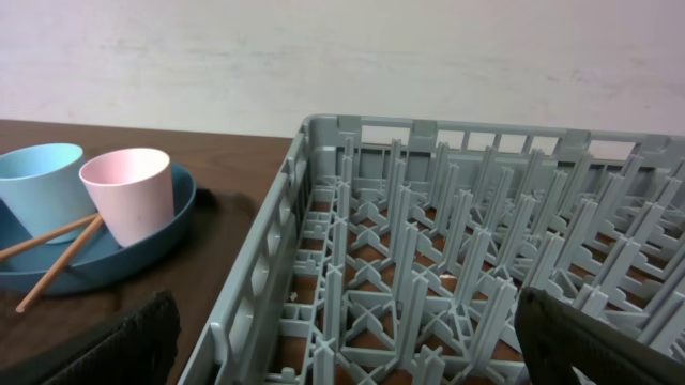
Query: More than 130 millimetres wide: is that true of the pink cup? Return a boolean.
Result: False
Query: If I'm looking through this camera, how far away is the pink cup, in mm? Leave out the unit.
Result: 292
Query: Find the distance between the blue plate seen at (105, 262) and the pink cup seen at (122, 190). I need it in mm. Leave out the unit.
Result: 60
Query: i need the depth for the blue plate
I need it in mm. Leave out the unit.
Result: 278
